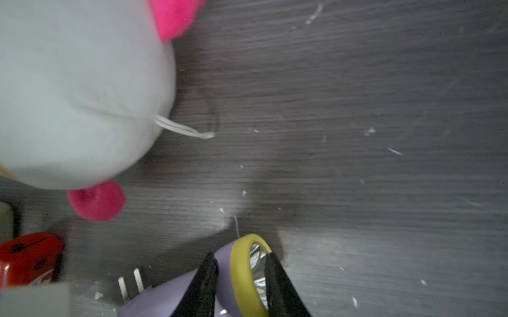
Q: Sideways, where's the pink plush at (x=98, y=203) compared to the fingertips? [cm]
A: From here, 8.4 cm to the left.
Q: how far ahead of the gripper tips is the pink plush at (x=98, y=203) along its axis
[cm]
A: 1.7 cm more.
